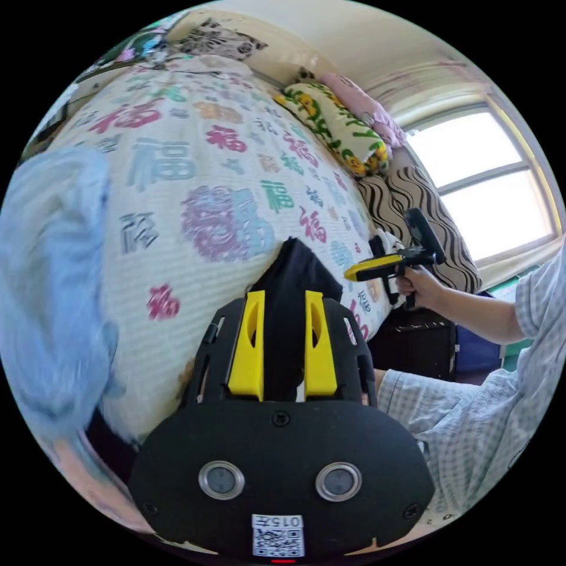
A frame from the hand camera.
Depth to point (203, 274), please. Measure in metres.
0.194 m
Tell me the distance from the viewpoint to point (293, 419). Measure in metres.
0.045 m
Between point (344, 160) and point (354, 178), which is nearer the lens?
point (344, 160)
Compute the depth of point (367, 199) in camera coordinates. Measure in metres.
0.809 m
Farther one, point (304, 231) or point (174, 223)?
point (304, 231)
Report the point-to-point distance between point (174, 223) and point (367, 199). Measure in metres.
0.987 m
